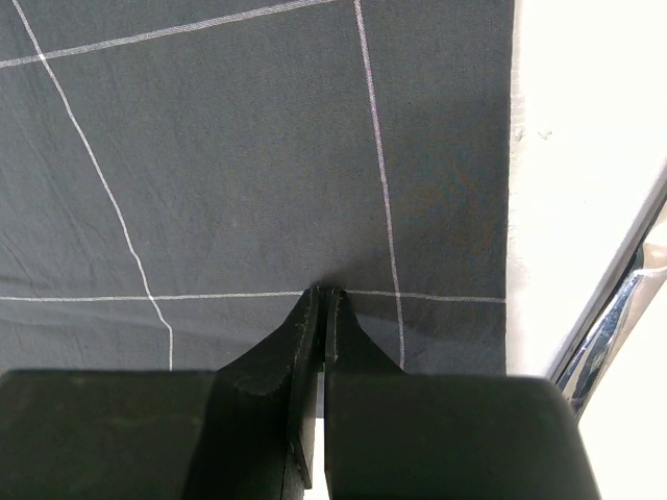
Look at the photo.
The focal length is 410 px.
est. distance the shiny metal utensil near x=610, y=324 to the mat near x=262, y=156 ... 12.5 cm.
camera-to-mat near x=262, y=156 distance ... 12.7 cm.
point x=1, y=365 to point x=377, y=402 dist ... 24.1 cm.
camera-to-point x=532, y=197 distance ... 11.8 cm.
